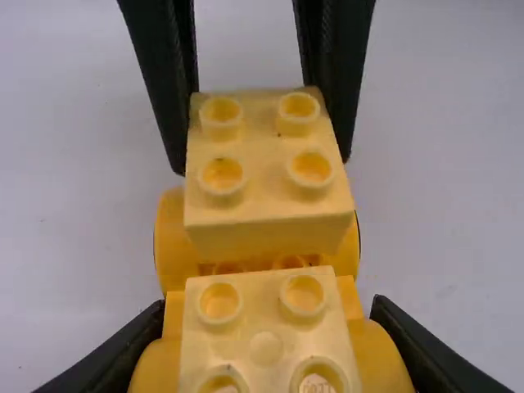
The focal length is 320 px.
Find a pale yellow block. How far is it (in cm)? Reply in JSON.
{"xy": [260, 331], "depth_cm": 6.1}
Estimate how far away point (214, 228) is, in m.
0.061
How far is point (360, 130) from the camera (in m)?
0.164
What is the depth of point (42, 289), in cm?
11.4
